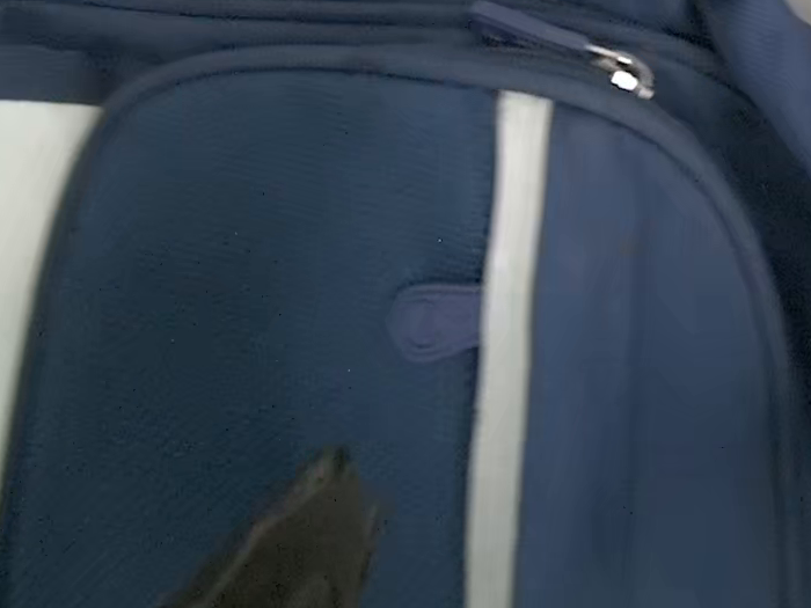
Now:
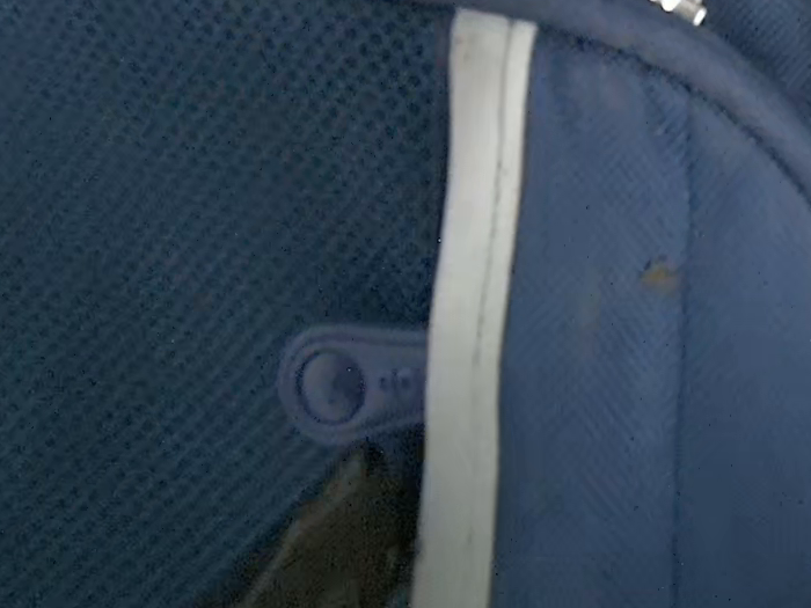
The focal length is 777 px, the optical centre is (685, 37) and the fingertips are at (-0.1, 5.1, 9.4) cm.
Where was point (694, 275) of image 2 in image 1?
[643, 245]
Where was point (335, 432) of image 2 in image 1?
[425, 352]
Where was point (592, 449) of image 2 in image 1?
[584, 351]
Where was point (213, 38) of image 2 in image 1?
[357, 113]
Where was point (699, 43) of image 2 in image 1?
[646, 109]
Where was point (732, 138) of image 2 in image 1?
[665, 164]
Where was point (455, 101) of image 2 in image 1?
[502, 147]
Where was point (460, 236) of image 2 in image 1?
[504, 228]
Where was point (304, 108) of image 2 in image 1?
[409, 154]
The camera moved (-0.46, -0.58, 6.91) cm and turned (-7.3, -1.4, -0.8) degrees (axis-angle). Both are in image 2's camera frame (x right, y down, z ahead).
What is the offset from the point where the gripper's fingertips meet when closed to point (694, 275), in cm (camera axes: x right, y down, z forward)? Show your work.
In image 1: (643, 245)
Lens distortion: small
Corrected for the turn = (643, 245) rotated by (7.3, 1.4, 0.8) degrees = (661, 141)
Disparity in y = 141 - 275 = -134 px
Pixels from centre = 141 - 37 = 104 px
Depth = (focal length · move down - pixels from centre · move ahead) / disparity = (777 · (-0.58) - 104 · 6.91) / (-134) = (-450.66 - 718.64) / (-134) = -1169.3 / (-134) = 8.7 cm
Right of the camera ≈ 0.1 cm
Down from the camera ≈ 2.5 cm
From the fingertips = (right, down, depth) - fingertips = (0.1, 2.5, 8.7) - (-0.1, 5.1, 9.4) = (0.2, -2.6, -0.7) cm
Between the fingers? no
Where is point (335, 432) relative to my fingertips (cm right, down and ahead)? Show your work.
In image 1: (425, 352)
Lens distortion: small
Corrected for the turn = (425, 352) rotated by (7.3, 1.4, 0.8) degrees = (453, 237)
Disparity in y = 237 - 432 = -195 px
Pixels from centre = 237 - 37 = 200 px
Depth = (focal length · move down - pixels from centre · move ahead) / disparity = (777 · (-0.58) - 200 · 6.91) / (-195) = (-450.66 - 1382) / (-195) = -1832.66 / (-195) = 9.4 cm
Right of the camera ≈ -4.2 cm
Down from the camera ≈ 4.5 cm
From the fingertips = (right, down, depth) - fingertips = (-4.2, 4.5, 9.4) - (-0.1, 5.1, 9.4) = (-4.1, -0.6, 0.0) cm
Between the fingers? maybe
